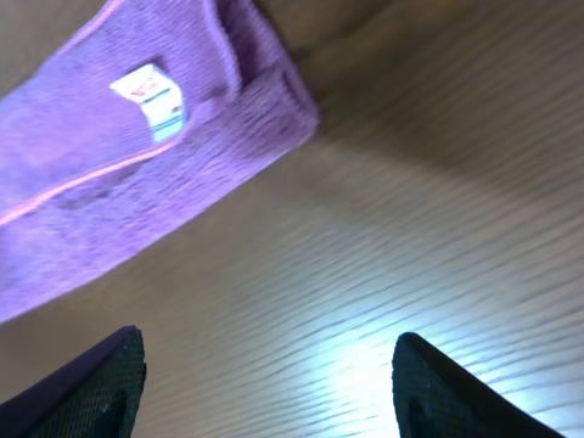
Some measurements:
sensor-to-spot at (10,393) distance: 0.265 metres
sensor-to-spot at (215,133) distance: 0.174 metres
sensor-to-spot at (270,27) distance: 0.176 metres
sensor-to-spot at (540,405) distance: 0.164 metres
